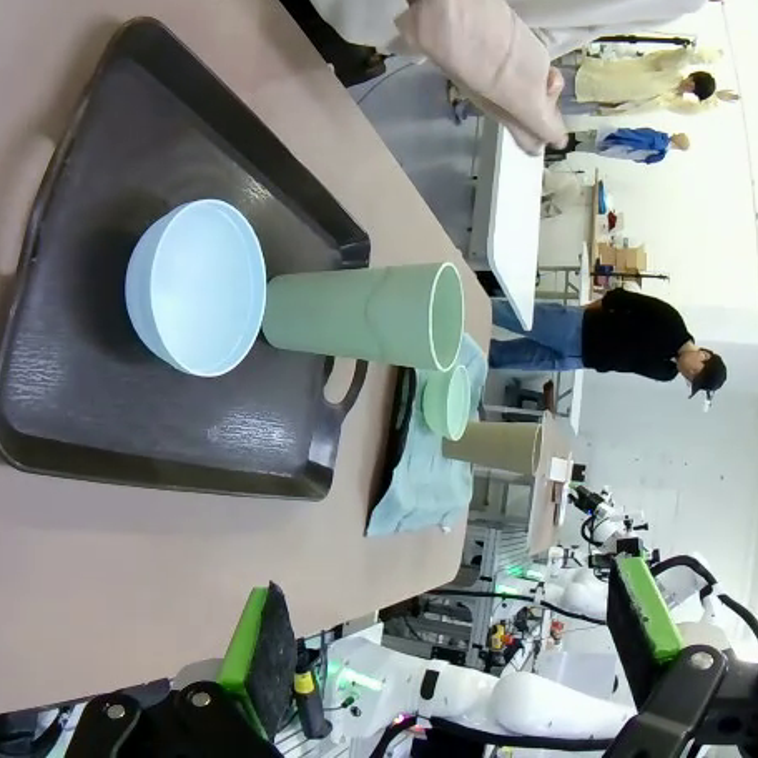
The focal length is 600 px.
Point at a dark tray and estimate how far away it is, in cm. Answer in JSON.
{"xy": [88, 408], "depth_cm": 36.6}
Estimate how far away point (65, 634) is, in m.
0.35
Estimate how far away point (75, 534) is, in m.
0.36
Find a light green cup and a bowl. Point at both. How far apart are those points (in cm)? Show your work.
Light green cup: pixel (394, 316), depth ≈ 45.5 cm
Bowl: pixel (446, 391), depth ≈ 89.0 cm
Difference across the image ≈ 9.8 cm
Depth difference = 89.0 − 45.5 = 43.5 cm
Distance = √(difference across the image² + depth difference²) = √(9.8² + 43.5²) = 44.6 cm
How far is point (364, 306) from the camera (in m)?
0.47
